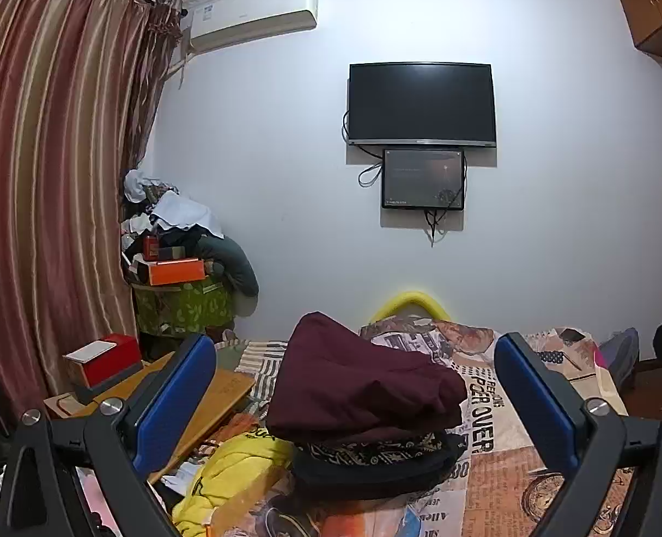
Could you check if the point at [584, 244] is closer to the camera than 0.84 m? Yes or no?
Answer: No.
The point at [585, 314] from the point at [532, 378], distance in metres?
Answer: 1.88 m.
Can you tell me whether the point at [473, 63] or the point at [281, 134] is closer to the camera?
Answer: The point at [473, 63].
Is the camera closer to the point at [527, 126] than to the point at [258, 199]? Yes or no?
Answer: Yes.
